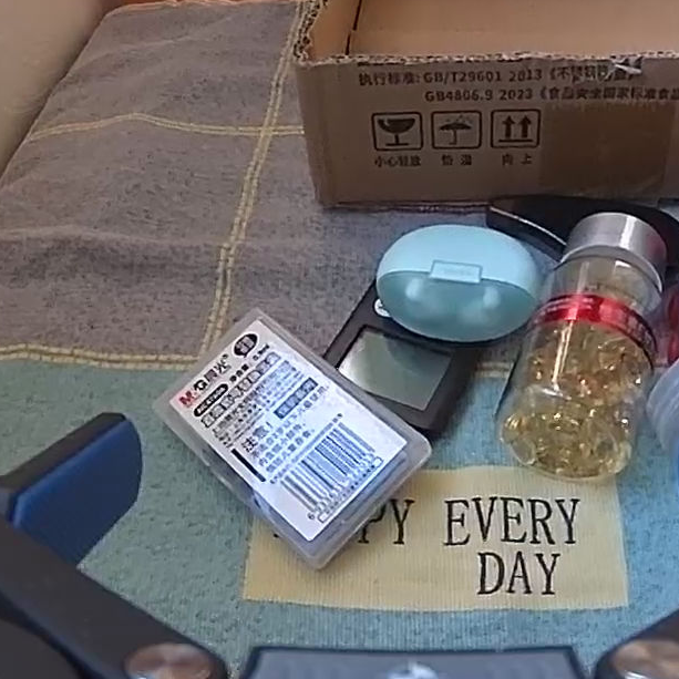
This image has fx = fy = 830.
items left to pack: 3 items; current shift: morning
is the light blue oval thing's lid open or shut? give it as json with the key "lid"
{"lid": "shut"}

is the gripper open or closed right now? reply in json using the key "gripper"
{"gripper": "open"}

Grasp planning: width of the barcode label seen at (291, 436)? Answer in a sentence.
I'd put it at 1.9 inches.

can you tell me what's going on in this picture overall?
a few small items are grouped on a grey and teal checked cloth, including a clear plastic case with a white label, a pale blue oval case, a dark device with a screen and a clear jar of golden capsule-like pieces. a brown cardboard box sits behind them. parts of a gripper show along the bottom and left edge.

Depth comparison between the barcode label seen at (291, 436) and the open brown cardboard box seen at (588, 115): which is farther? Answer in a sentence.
The farther one is the open brown cardboard box.

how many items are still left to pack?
3 items

